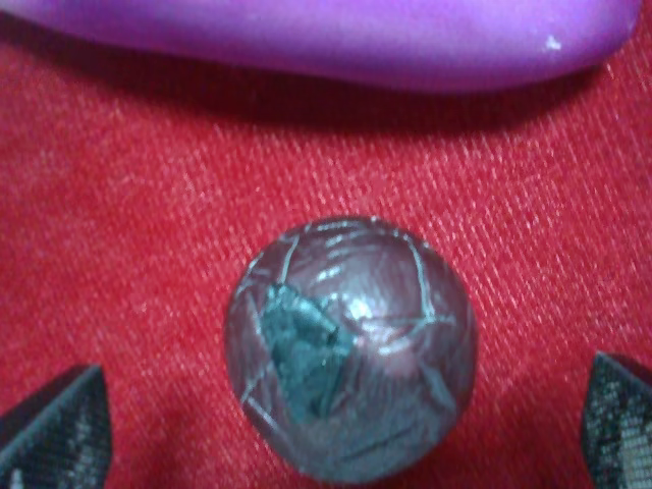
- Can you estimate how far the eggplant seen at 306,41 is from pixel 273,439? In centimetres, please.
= 8.3
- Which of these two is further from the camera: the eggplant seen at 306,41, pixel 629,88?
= pixel 629,88
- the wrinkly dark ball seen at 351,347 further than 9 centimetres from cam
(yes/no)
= Yes.
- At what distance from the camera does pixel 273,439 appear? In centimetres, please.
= 13.3
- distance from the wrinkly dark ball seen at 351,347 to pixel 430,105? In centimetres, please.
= 7.5
